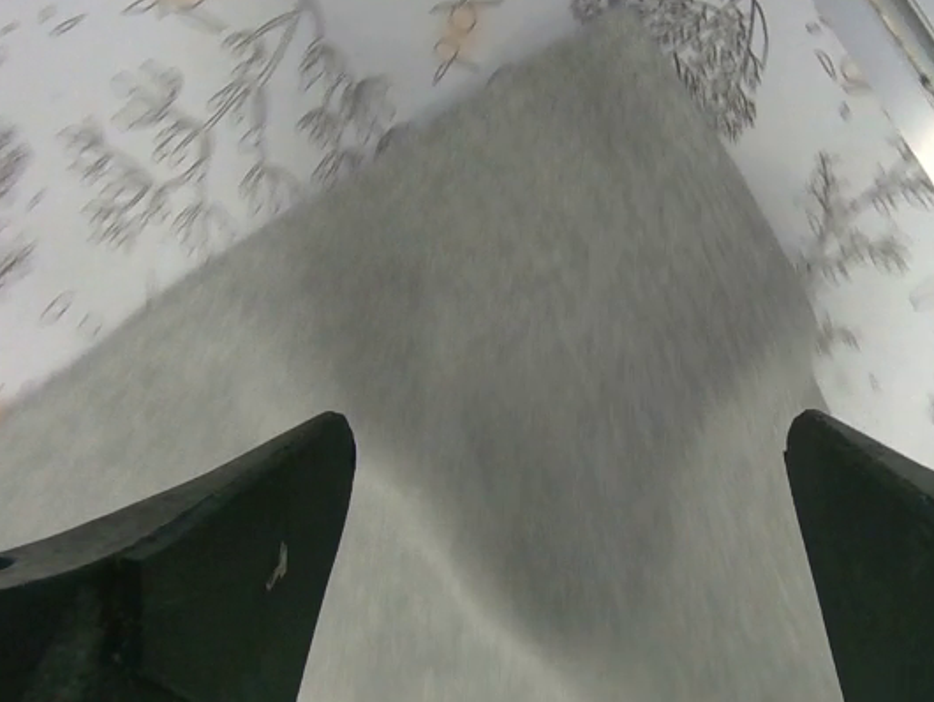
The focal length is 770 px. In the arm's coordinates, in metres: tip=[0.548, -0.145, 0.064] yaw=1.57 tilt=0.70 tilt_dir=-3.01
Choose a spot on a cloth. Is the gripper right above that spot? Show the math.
Cloth: pixel (526, 298)
Going straight down, the gripper lands at: (595, 364)
Offset right in the image ≈ -0.018 m
Offset up in the image ≈ 0.017 m
Image right, in the arm's axes = (cos(yaw), sin(yaw)) = (cos(1.57), sin(1.57)) = (0.001, 1.000)
Image up, in the arm's axes = (-sin(yaw), cos(yaw)) = (-1.000, 0.001)
Move = offset right × image right + offset up × image up = -0.018 × (0.001, 1.000) + 0.017 × (-1.000, 0.001) = (-0.017, -0.018) m
New position = tip + move = (0.548, -0.145) + (-0.017, -0.018) = (0.531, -0.163) m
Length of the move = √((-0.017)² + (-0.018)²) = 0.025 m
Lined up (within 0.02 m)? 0.025 ≥ 0.02, so no
